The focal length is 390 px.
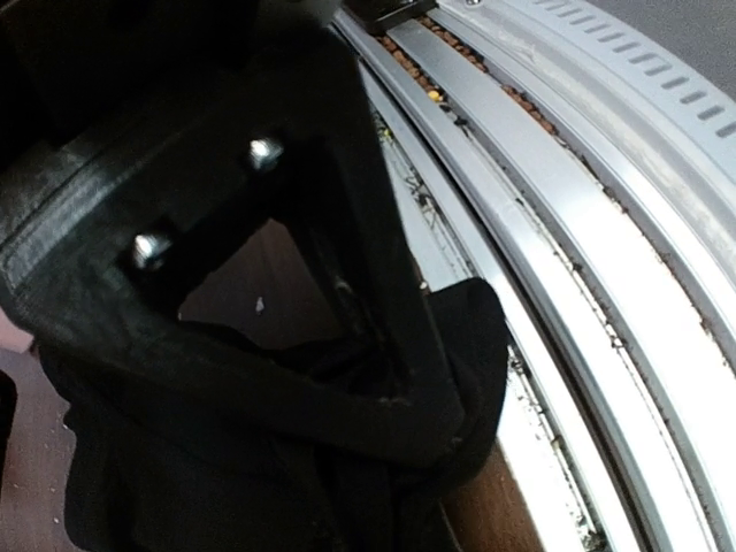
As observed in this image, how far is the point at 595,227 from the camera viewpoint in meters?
0.12

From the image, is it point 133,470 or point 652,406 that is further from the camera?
point 133,470

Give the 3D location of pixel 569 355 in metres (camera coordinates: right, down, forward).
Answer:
(0.060, 0.022, 0.110)

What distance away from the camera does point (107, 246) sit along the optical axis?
39 millimetres

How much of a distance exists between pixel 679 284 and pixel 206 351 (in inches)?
5.08

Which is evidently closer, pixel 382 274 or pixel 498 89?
pixel 382 274

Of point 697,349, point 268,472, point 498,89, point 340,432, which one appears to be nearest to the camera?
point 340,432

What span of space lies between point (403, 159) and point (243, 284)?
0.299 ft

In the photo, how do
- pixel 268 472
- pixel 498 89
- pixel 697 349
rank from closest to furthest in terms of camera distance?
pixel 697 349, pixel 268 472, pixel 498 89

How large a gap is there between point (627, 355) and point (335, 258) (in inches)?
3.59

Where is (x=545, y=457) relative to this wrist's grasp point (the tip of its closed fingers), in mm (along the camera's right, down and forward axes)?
(49, -2, 7)

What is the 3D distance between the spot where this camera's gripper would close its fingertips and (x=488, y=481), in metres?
0.03

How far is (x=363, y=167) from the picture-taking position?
2.49 inches

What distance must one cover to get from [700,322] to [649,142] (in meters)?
0.07

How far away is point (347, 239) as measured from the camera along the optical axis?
0.227 ft

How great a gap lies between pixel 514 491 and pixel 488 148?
0.13 meters

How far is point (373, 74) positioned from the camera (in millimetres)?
206

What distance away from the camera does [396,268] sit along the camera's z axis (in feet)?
0.23

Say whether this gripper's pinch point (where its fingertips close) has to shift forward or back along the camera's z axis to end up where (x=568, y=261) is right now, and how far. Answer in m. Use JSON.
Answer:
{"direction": "forward", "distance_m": 0.025}

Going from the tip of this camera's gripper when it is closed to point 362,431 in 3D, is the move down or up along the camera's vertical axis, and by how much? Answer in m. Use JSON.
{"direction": "up", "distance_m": 0.027}

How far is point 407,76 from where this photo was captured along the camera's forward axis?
18.7cm

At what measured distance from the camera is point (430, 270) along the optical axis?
139mm

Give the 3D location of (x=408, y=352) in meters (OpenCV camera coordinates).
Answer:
(0.006, 0.012, 0.071)

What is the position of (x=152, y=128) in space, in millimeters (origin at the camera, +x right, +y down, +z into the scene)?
(-30, -21, 42)

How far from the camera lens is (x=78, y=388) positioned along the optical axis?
5.60 inches

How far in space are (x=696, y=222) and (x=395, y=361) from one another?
0.11m

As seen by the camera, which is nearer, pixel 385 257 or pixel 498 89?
pixel 385 257
